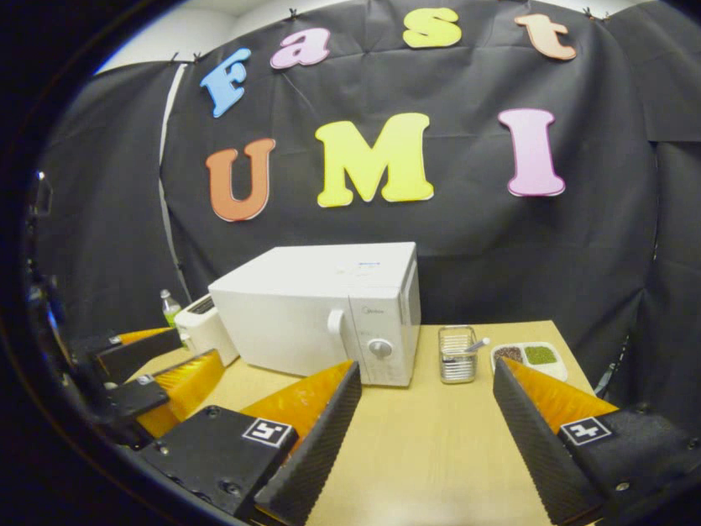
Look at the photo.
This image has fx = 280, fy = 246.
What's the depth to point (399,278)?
464 millimeters
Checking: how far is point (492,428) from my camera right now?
329 millimeters
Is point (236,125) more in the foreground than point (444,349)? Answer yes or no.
no
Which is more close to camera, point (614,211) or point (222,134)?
point (614,211)
